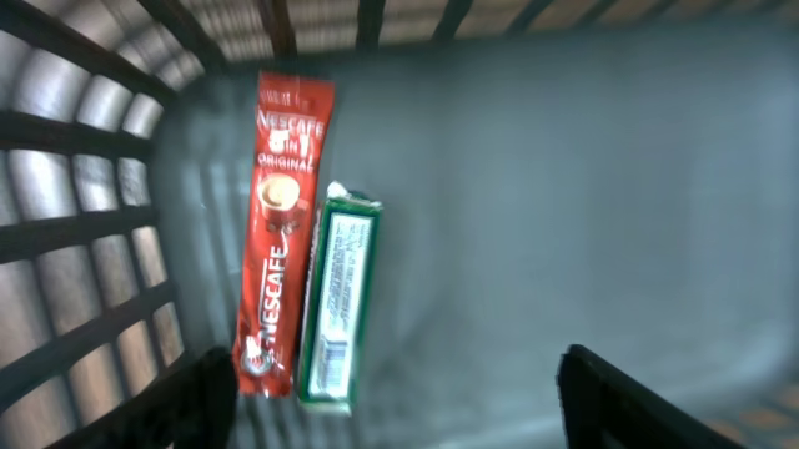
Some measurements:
Question: Horizontal and vertical move so the jaws point at the red-orange packet at (295, 99)?
Answer: Move the gripper 5.0 centimeters left and 4.1 centimeters up.

Question: How far must you still advance to be level with the red-orange packet at (295, 99)?
Answer: Still 13.2 centimeters.

Question: is the green snack packet at (347, 213) on the gripper's right side
Answer: Nope.

Question: Distance the end effector must still advance to come level with the green snack packet at (347, 213)?
Answer: 9.2 centimeters ahead.

